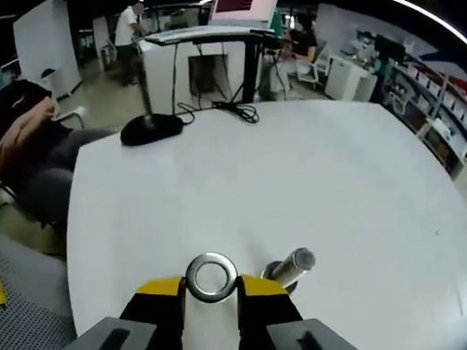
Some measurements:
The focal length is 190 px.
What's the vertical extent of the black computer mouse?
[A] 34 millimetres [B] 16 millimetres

A

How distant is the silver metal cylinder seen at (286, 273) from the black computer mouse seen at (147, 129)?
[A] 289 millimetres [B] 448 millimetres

A

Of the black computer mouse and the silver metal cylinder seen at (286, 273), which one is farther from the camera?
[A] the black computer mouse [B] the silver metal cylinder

A

